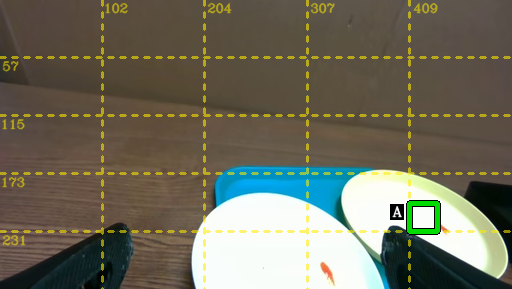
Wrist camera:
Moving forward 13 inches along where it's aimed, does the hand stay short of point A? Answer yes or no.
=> no
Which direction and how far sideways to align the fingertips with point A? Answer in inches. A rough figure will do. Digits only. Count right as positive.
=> 9
